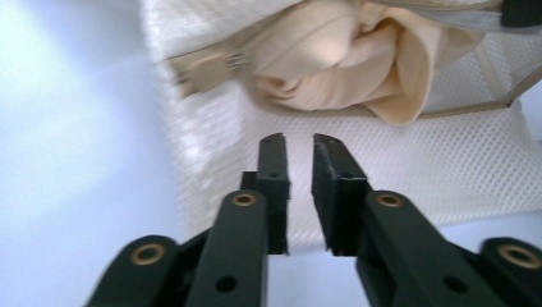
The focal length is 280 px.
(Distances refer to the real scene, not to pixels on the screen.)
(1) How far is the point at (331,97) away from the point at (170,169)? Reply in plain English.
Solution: A string stretched from the point at (331,97) to the point at (170,169) would measure 10.6 cm.
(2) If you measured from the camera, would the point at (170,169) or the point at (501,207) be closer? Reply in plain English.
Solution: Between the point at (170,169) and the point at (501,207), the one that comes first in depth is the point at (170,169).
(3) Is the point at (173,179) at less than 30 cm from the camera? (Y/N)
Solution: Y.
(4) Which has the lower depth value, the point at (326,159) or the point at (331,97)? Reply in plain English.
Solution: When the point at (326,159) and the point at (331,97) are compared by distance to the camera, the closer is the point at (326,159).
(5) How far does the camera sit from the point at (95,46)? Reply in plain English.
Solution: The distance from the camera to the point at (95,46) comes out to 16.4 cm.
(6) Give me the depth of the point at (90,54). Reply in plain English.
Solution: The depth of the point at (90,54) is 16.1 cm.
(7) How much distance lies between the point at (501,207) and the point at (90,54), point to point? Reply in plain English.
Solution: The segment joining the point at (501,207) and the point at (90,54) has a length of 28.4 cm.
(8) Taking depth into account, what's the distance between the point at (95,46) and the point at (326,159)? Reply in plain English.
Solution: Going straight from the point at (95,46) to the point at (326,159) covers 15.8 cm.
